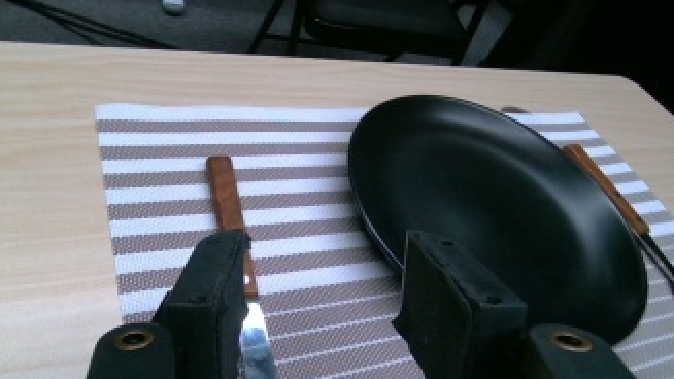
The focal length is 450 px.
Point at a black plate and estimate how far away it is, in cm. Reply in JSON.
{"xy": [460, 176], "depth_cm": 32.6}
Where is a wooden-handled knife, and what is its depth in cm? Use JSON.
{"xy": [260, 367], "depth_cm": 21.2}
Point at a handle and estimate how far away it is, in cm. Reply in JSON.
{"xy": [219, 165], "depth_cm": 27.1}
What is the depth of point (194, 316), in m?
0.074
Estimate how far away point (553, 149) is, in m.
0.345
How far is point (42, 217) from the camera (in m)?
0.231
